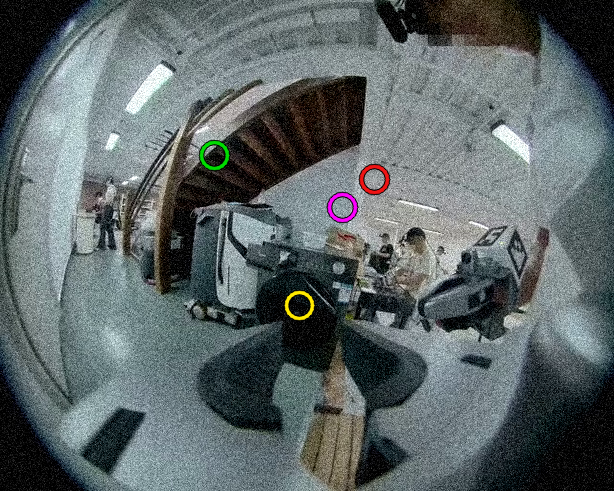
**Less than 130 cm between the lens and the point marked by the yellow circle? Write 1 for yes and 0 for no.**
1

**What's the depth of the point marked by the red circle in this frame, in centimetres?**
316

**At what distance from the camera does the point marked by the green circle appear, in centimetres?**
130

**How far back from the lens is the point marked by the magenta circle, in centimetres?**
219

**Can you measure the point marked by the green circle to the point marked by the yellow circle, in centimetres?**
176

